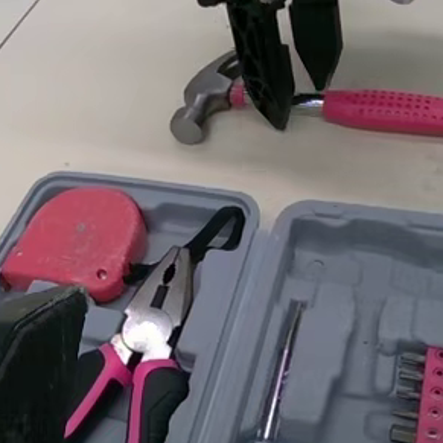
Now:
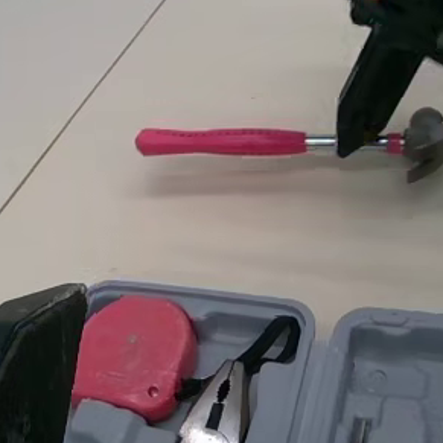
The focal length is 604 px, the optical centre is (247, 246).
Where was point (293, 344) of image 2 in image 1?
[237, 234]
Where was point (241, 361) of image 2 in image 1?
[187, 248]
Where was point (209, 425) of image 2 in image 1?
[153, 304]
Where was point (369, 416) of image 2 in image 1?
[304, 299]
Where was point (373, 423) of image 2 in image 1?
[307, 305]
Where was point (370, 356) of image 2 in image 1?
[310, 247]
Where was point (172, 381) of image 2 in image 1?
[120, 264]
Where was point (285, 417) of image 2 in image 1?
[225, 298]
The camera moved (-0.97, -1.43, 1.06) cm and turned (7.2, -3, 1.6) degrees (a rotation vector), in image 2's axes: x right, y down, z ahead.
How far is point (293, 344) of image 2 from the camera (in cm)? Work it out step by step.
In image 1: (237, 234)
Lens distortion: small
Corrected for the turn = (237, 234) rotated by (-7.2, 3, -1.6) degrees = (269, 310)
Disparity in y = 310 - 344 = -34 px
Pixels from centre = 310 - 246 = 64 px
Depth = (focal length * move down - pixels from centre * move ahead) / disparity = (604 * (-1.43) - 64 * 1.06) / (-34) = (-863.72 - 67.84) / (-34) = -931.56 / (-34) = 27.4 cm
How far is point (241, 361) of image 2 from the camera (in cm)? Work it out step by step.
In image 1: (187, 248)
Lens distortion: small
Corrected for the turn = (187, 248) rotated by (-7.2, 3, -1.6) degrees = (220, 325)
Disparity in y = 325 - 361 = -36 px
Pixels from centre = 325 - 246 = 79 px
Depth = (focal length * move down - pixels from centre * move ahead) / disparity = (604 * (-1.43) - 79 * 1.06) / (-36) = (-863.72 - 83.74) / (-36) = -947.46 / (-36) = 26.3 cm
